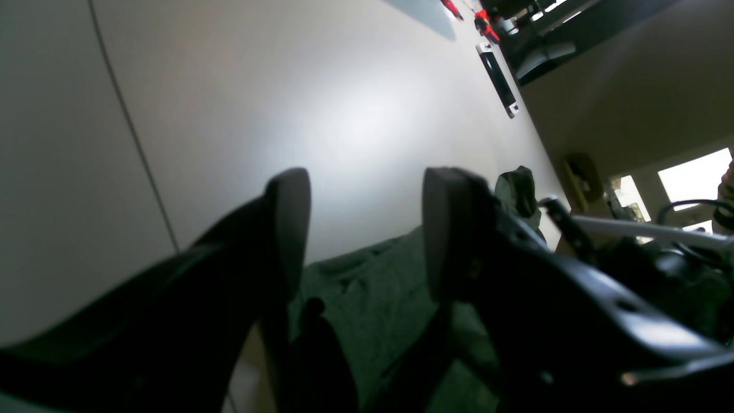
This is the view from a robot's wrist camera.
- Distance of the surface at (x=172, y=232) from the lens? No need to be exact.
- I'd estimate 7 inches.
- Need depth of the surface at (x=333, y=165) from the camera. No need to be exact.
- That's 11 inches.
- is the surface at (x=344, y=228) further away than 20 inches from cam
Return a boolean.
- false
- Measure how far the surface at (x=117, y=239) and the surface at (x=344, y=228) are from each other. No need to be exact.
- Just about 6 inches.
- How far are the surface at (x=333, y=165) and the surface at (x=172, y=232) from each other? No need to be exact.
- About 6 inches apart.
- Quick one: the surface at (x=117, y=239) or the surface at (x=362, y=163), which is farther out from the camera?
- The surface at (x=362, y=163) lies farther out.
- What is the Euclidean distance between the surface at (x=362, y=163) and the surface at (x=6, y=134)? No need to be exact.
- It comes to 9 inches.
